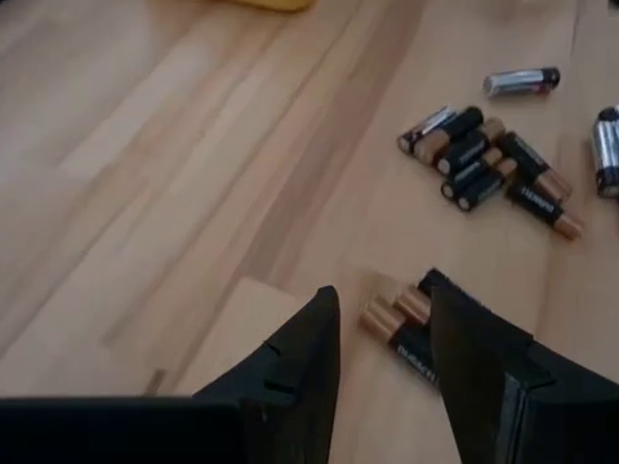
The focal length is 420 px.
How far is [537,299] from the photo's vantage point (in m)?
0.191

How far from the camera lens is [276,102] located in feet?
0.846

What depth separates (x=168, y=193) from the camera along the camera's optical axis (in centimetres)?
22.0

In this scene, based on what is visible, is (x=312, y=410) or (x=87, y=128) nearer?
(x=312, y=410)

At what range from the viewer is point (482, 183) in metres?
0.216

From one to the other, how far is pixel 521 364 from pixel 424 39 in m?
0.288

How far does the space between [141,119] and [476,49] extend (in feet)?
0.758

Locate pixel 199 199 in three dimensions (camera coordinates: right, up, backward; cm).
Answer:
(-5.6, 1.7, -21.9)

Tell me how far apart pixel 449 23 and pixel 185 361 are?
29.5cm

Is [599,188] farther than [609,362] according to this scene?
Yes

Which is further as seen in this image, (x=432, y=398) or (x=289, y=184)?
(x=289, y=184)

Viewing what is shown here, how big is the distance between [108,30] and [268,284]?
0.222m

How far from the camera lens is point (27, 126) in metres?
0.244

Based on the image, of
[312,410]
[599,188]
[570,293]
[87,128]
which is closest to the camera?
[312,410]

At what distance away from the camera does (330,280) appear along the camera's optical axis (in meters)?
0.196

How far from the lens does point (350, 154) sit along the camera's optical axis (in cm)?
23.7

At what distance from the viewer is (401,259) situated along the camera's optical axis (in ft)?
0.661

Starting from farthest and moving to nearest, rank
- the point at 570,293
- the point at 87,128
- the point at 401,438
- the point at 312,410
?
the point at 87,128, the point at 570,293, the point at 401,438, the point at 312,410

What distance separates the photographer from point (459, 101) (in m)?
0.263

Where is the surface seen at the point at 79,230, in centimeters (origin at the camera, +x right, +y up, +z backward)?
(-11.0, 0.1, -20.8)

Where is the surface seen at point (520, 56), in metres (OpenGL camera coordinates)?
(0.152, 0.127, -0.290)

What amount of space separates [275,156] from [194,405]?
0.207m

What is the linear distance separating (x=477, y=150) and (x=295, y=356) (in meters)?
0.194
